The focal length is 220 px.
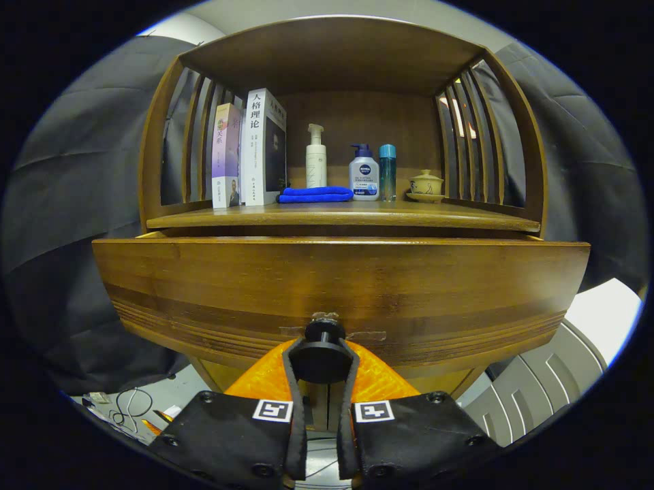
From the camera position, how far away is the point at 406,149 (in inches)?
19.37

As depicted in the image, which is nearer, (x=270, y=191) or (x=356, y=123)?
(x=270, y=191)

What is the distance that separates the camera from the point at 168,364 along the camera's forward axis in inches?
28.50

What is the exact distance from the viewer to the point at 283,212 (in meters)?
0.23

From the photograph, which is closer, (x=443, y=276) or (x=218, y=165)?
(x=443, y=276)

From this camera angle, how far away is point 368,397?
0.07 meters

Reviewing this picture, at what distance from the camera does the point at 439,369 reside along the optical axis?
0.472ft

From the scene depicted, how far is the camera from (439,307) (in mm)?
133

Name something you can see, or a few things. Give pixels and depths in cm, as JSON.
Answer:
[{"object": "blue-capped lotion bottle", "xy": [364, 173], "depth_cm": 41.9}, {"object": "folded blue cloth", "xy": [315, 192], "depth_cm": 39.5}, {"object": "white pump bottle", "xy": [315, 158], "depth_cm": 42.8}, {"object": "round black knob", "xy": [323, 353], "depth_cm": 10.4}, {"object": "small lidded cup", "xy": [426, 184], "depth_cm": 41.8}, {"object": "countertop", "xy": [342, 217], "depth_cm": 22.2}]

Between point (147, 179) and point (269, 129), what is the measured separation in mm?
239

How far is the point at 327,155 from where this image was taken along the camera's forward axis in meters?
0.52

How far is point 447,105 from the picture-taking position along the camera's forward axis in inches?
15.62

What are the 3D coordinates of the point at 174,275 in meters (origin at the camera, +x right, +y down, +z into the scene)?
(-0.119, 0.026, 0.144)

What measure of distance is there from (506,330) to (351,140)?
1.781 feet

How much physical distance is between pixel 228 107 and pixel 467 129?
47.4 centimetres

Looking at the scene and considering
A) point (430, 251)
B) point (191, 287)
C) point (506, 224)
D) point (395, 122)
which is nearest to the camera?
point (430, 251)

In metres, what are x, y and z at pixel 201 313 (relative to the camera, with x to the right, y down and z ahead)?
(-0.101, 0.062, 0.150)

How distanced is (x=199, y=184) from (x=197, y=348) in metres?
0.36
